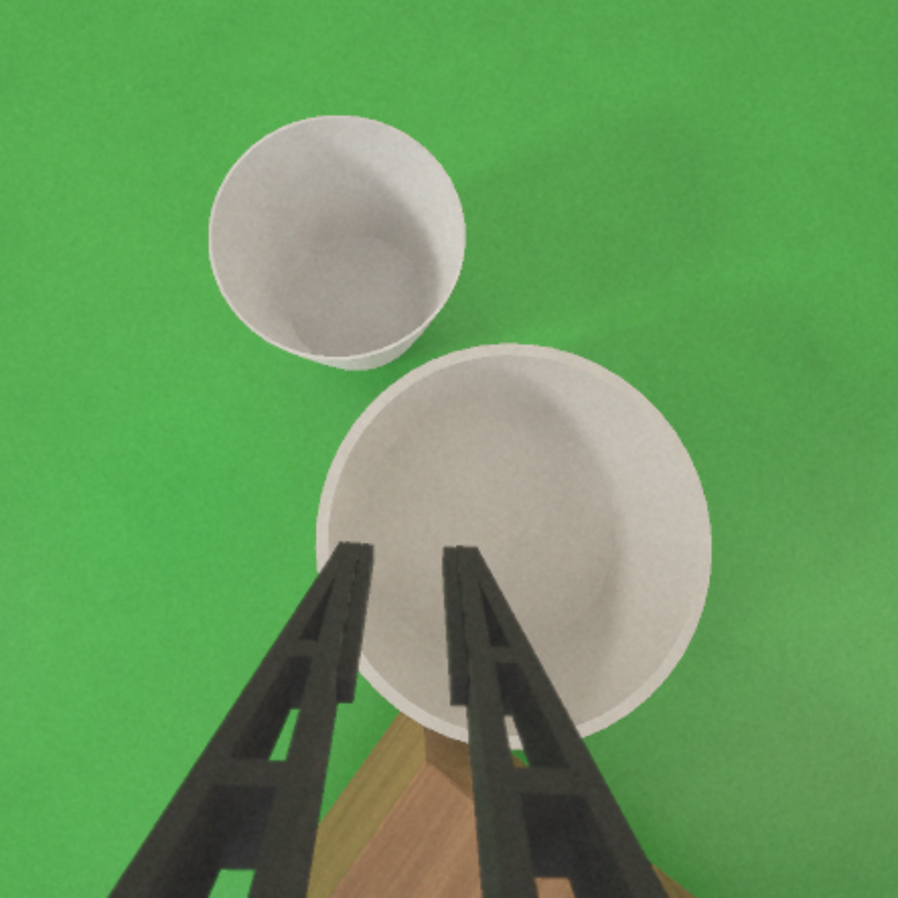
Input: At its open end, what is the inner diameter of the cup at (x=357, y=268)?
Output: 10 centimeters.
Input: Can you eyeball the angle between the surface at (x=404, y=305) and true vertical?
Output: 90 deg.
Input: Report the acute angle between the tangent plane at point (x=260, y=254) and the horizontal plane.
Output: 81 deg.
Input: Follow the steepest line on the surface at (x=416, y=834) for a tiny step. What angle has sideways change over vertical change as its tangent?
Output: 90 deg.
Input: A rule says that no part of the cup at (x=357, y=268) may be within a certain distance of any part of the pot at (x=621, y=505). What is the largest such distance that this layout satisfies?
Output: 1 centimeter.
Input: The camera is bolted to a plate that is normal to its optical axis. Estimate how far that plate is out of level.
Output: 5 deg.
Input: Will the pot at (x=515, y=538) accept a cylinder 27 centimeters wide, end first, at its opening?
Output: No.
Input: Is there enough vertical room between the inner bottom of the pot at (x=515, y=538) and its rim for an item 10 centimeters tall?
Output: No.
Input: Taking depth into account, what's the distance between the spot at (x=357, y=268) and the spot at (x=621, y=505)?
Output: 18 centimeters.
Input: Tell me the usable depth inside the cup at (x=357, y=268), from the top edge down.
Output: 8 centimeters.
